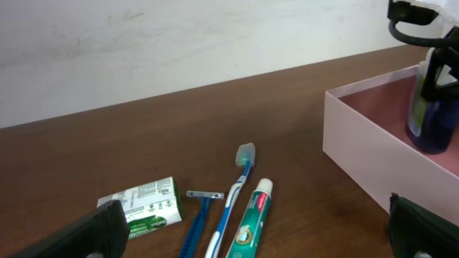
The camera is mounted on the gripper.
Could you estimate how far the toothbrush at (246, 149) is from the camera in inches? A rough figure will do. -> about 15 inches
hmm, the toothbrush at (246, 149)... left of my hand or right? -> left
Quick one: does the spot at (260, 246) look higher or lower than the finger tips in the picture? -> lower
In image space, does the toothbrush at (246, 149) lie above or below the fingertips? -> above
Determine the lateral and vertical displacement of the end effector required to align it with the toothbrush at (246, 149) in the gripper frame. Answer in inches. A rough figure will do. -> left: 1 inch and down: 5 inches
